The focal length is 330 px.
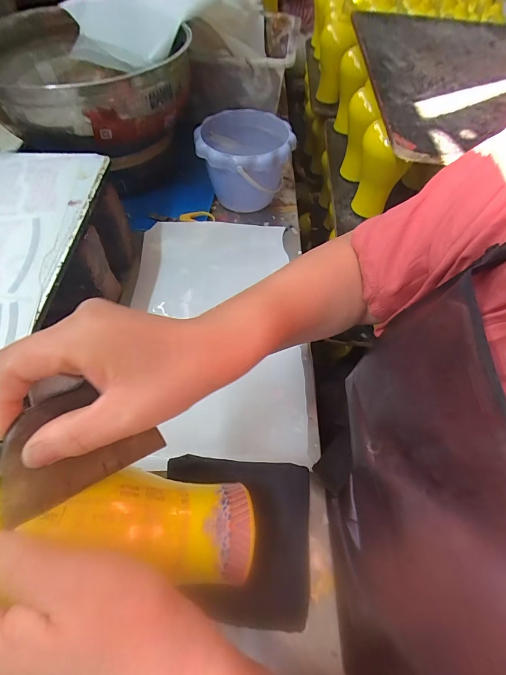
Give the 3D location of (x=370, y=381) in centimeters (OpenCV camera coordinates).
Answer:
(9.5, 3.5, 26.6)

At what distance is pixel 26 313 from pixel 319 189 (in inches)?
44.24

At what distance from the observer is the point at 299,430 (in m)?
0.381

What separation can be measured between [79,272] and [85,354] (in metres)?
0.269

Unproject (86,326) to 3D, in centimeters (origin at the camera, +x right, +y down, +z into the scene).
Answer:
(-8.3, -0.5, 16.4)

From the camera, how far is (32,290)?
31.6cm

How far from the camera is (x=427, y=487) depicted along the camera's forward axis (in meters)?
0.209

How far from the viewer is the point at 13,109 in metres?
0.420

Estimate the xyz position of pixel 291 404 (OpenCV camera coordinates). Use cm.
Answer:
(4.7, 8.1, 39.7)

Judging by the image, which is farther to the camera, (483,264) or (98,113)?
(98,113)

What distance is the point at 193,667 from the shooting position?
0.519ft

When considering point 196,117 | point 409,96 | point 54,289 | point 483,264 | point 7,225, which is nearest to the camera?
point 483,264

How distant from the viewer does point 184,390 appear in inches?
7.38

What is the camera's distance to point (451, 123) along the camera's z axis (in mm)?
481

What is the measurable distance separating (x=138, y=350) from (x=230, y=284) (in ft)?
1.312

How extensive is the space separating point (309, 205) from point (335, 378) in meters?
0.916

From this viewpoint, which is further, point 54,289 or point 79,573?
point 54,289

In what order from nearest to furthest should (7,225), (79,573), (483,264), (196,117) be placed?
(79,573), (483,264), (7,225), (196,117)

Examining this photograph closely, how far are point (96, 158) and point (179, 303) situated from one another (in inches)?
8.37

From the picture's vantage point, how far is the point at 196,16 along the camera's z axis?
628mm

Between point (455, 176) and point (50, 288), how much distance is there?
360 millimetres

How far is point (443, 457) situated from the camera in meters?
0.195
